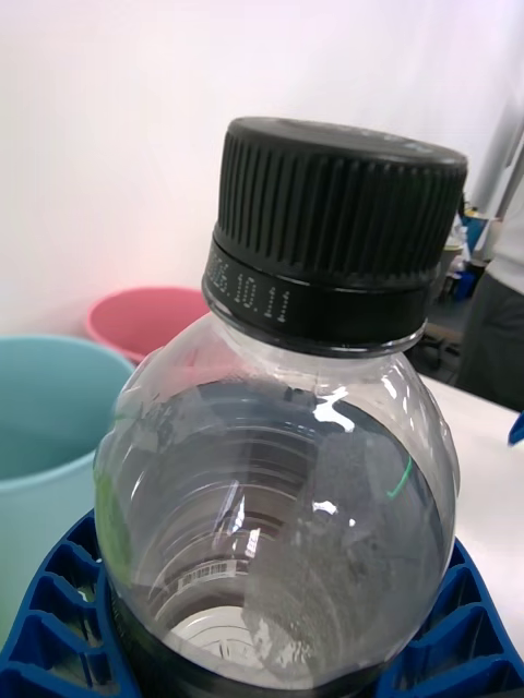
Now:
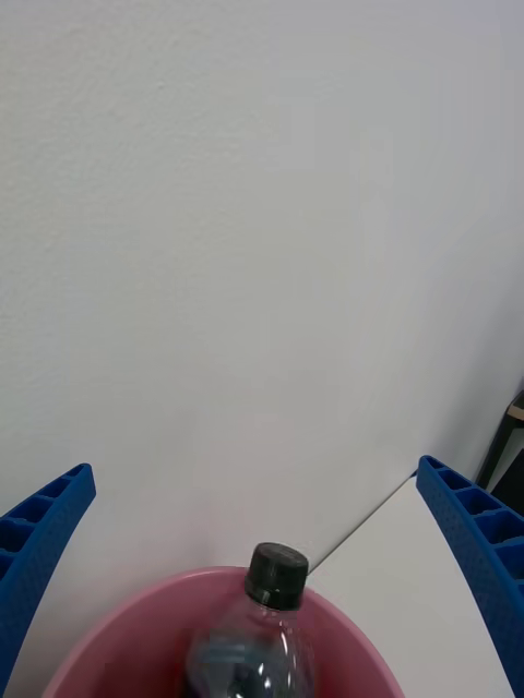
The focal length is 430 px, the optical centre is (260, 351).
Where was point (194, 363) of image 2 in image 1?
[141, 174]
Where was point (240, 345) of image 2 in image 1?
[164, 171]
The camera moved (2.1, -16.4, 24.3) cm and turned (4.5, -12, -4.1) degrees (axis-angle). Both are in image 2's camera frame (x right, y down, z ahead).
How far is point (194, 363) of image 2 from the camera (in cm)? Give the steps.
Same point in image 1: (141, 174)
Lens distortion: small
Corrected for the turn = (141, 174) rotated by (-4.5, 12, 4.1) degrees = (247, 213)
Parallax in y = 213 - 363 = -150 px
Pixels from centre = 213 - 351 = -138 px
Depth = (focal length · move down - pixels from centre · move ahead) / parallax = (430 · (-16.4) - (-138) · 24.3) / (-150) = (-7052 - (-3353.4)) / (-150) = -3698.6 / (-150) = 24.7 cm
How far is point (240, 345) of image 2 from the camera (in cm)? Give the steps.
Same point in image 1: (164, 171)
Lens distortion: small
Corrected for the turn = (164, 171) rotated by (-4.5, 12, 4.1) degrees = (268, 210)
Parallax in y = 210 - 345 = -135 px
Pixels from centre = 210 - 351 = -141 px
Depth = (focal length · move down - pixels from centre · move ahead) / parallax = (430 · (-16.4) - (-141) · 24.3) / (-135) = (-7052 - (-3426.3)) / (-135) = -3625.7 / (-135) = 26.9 cm
